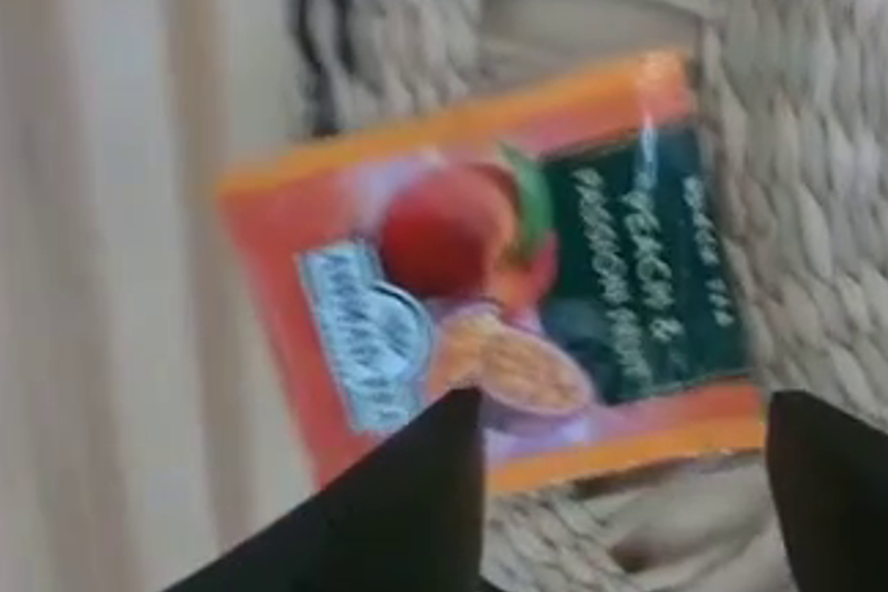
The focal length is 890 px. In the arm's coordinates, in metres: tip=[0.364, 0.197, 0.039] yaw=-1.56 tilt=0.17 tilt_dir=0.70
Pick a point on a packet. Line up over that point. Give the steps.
Packet: pixel (481, 245)
Spot straight below the gripper: (634, 336)
Offset right in the image ≈ -0.025 m
Offset up in the image ≈ 0.014 m
Image right, in the arm's axes = (cos(yaw), sin(yaw)) = (cos(-1.56), sin(-1.56)) = (0.011, -1.000)
Image up, in the arm's axes = (-sin(yaw), cos(yaw)) = (1.000, 0.011)
Move = offset right × image right + offset up × image up = -0.025 × (0.011, -1.000) + 0.014 × (1.000, 0.011) = (0.014, 0.025) m
Target = tip + move = (0.364, 0.197) + (0.014, 0.025) = (0.378, 0.222) m
Distance to move = √(0.014² + 0.025²) = 0.029 m
Lined up already (within 0.02 m)? 0.029 ≥ 0.02, so no
